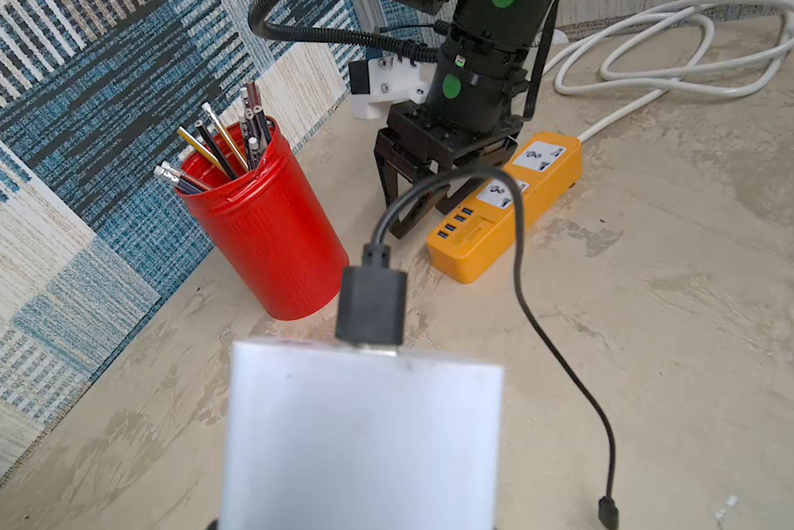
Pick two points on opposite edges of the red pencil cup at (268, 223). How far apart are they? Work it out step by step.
Actual size ≈ 9.6 cm
Opposite edges: (220, 250), (316, 198)
Size in the image = √((316 − 220)² + (250 − 198)²) = 109 px
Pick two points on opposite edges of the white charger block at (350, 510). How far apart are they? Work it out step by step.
Actual size ≈ 4.3 cm
Opposite edges: (223, 499), (493, 523)
Size in the image = √((493 − 223)² + (523 − 499)²) = 271 px
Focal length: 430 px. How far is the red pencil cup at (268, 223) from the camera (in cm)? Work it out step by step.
Depth = focal length × actual size / size in the image = 430 × 9.6 / 109 = 37.9 cm
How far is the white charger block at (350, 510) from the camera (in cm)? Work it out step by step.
Depth = focal length × actual size / size in the image = 430 × 4.3 / 271 = 6.8 cm
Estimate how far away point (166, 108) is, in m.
0.549
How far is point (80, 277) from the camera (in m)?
0.510
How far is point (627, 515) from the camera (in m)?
0.228
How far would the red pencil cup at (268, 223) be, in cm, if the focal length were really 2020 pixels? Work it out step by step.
Depth = focal length × actual size / size in the image = 2020 × 9.6 / 109 = 177.9 cm
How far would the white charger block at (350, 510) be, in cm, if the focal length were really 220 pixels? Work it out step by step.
Depth = focal length × actual size / size in the image = 220 × 4.3 / 271 = 3.5 cm
